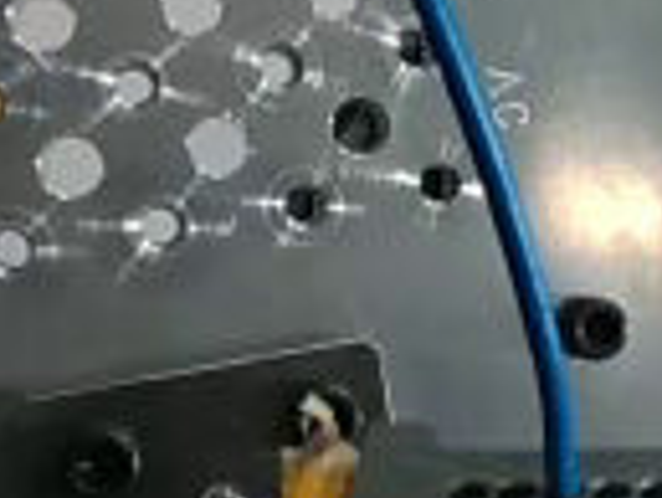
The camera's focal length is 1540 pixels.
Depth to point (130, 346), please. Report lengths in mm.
Depth: 224 mm.
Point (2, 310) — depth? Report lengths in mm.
222 mm.
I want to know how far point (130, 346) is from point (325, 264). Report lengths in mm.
Looks like 29 mm.
